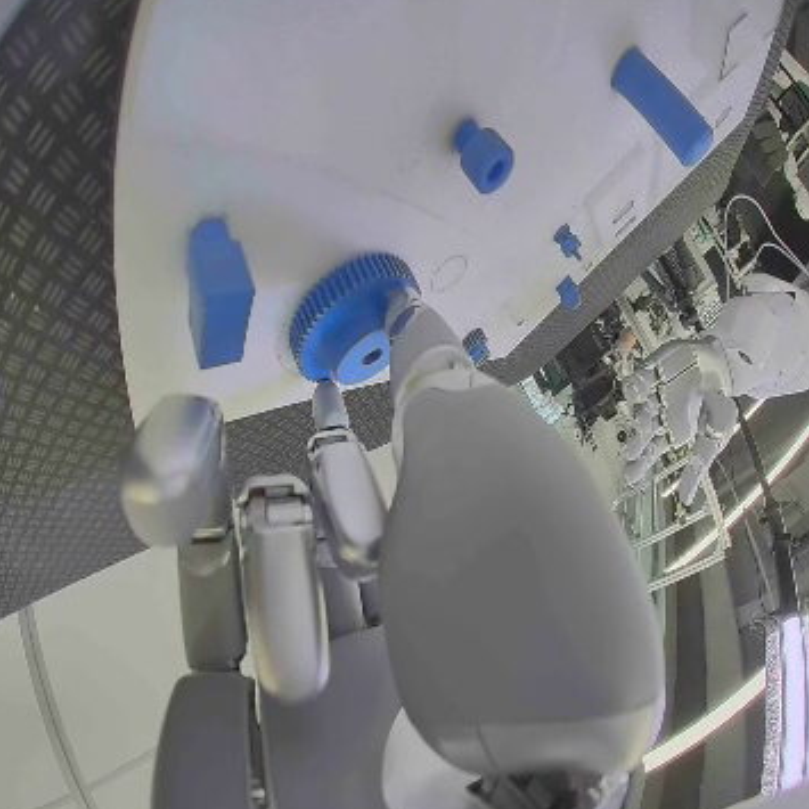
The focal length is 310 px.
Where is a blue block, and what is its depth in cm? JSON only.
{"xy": [222, 292], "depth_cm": 5.6}
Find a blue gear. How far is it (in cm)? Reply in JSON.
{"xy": [336, 329], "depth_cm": 11.5}
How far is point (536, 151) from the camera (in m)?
0.102
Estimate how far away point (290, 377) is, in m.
0.152
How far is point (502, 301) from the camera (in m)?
0.231
